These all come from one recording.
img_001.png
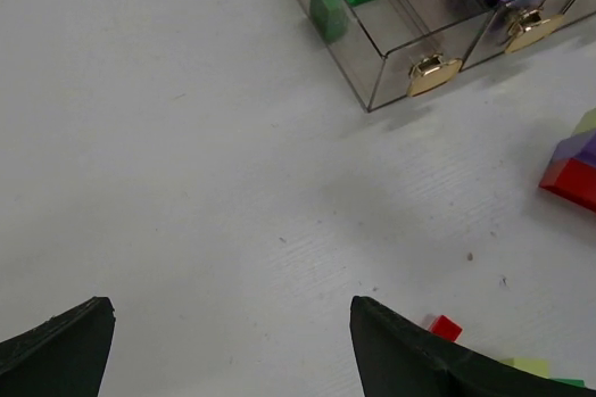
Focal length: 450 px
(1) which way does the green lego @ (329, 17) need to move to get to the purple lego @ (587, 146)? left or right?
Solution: Right.
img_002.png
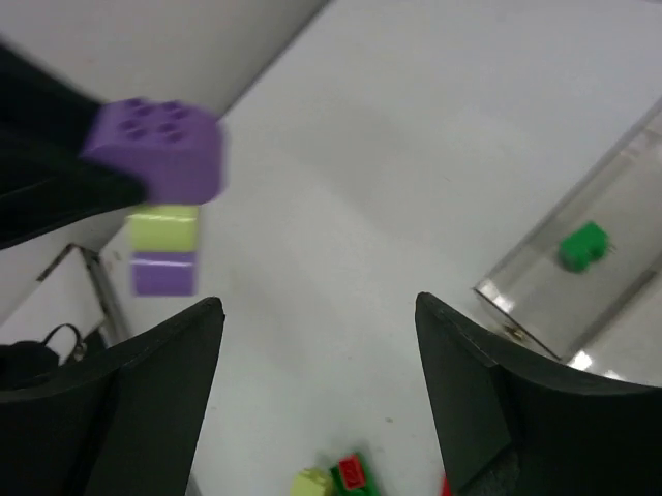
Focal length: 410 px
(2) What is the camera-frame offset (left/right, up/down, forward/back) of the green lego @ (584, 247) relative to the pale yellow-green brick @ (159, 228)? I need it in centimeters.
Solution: Right 28.4 cm, down 0.9 cm and forward 11.8 cm.
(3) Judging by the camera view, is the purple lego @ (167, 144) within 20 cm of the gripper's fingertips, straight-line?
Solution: Yes.
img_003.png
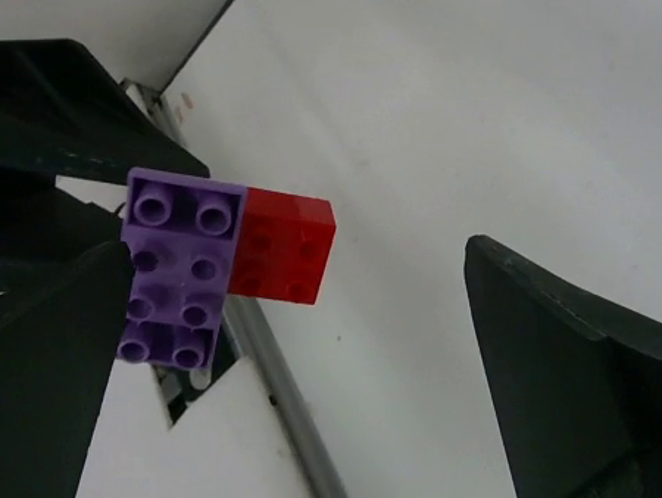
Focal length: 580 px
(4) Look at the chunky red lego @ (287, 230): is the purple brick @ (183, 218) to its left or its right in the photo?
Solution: Left.
